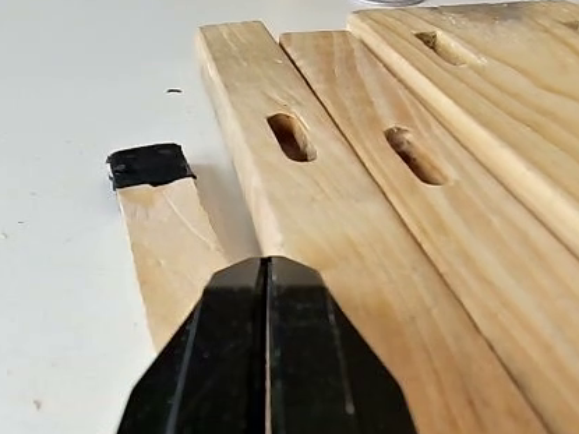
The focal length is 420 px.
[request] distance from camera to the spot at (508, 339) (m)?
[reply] 0.090
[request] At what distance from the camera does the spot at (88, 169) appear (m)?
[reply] 0.152
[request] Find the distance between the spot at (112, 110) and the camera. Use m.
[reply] 0.185
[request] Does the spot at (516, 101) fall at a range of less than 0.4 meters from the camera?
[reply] yes
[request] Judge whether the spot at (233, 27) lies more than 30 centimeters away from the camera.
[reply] no
